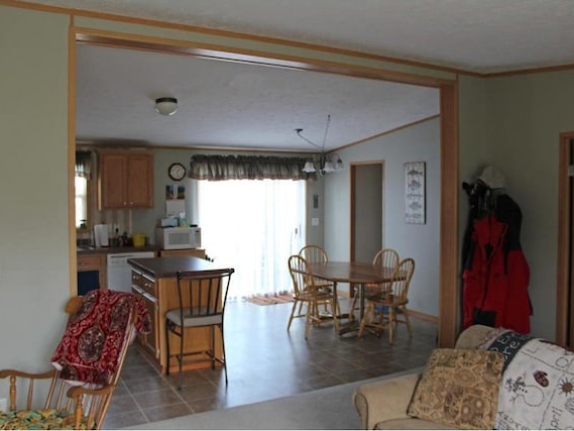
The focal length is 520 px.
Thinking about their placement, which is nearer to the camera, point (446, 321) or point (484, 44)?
point (484, 44)

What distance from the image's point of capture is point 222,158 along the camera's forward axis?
7745 millimetres

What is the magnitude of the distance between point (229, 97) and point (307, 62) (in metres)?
1.54

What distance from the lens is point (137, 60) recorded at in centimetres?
374

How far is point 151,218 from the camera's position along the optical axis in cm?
745

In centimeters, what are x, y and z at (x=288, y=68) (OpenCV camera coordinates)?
(1, -104, 366)

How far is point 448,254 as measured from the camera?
14.1ft

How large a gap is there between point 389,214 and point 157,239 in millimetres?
3303

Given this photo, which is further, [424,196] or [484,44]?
[424,196]

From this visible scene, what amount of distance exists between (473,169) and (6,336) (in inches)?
141

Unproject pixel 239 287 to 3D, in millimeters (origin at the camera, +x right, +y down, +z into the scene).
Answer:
(-740, 1117, 8067)

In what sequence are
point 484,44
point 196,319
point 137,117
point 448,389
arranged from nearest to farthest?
point 448,389, point 484,44, point 196,319, point 137,117

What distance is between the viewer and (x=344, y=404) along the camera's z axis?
12.4 ft

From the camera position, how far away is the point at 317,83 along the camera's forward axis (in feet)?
15.2

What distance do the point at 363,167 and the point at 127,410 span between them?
18.0 feet

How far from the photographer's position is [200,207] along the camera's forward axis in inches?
304

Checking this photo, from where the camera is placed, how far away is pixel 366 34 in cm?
329

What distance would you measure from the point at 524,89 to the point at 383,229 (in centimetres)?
341

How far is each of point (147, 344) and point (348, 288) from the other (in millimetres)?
3896

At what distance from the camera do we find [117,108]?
5.12 metres

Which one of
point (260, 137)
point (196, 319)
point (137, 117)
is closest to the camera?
point (196, 319)

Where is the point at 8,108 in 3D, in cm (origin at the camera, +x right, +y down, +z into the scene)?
(-149, -57, 276)

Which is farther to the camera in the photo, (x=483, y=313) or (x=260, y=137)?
(x=260, y=137)
